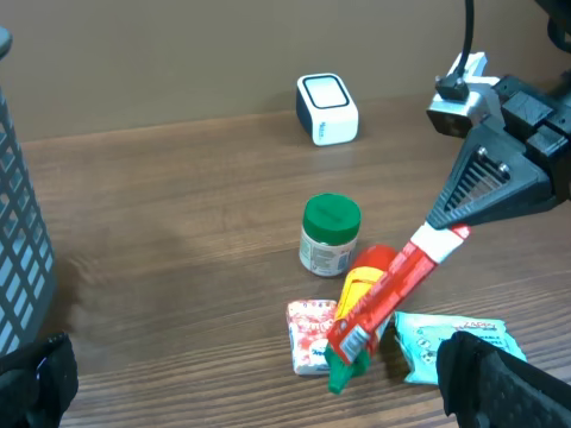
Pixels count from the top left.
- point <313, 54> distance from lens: 75.8 cm.
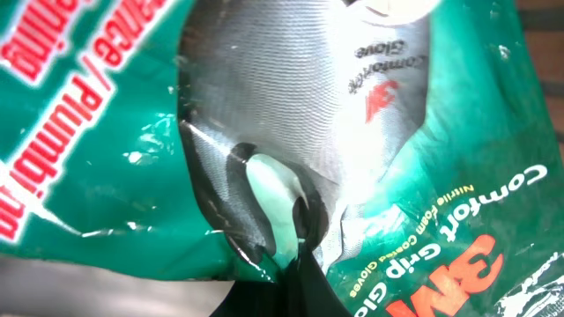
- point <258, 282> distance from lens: 7.0 cm.
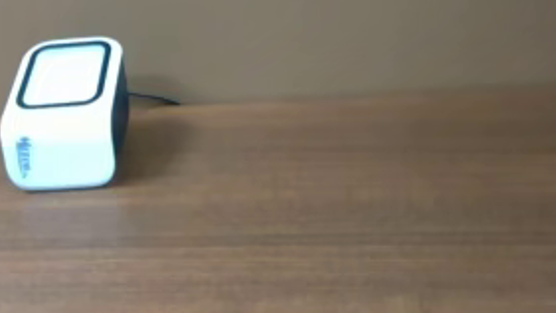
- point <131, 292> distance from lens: 40.2 cm.
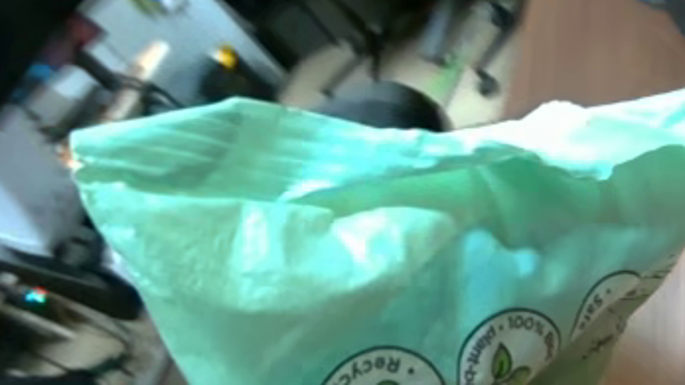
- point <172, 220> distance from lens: 7.0 cm.
